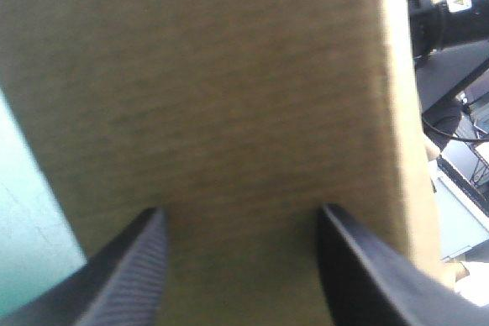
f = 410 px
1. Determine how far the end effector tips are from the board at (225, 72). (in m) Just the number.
0.048
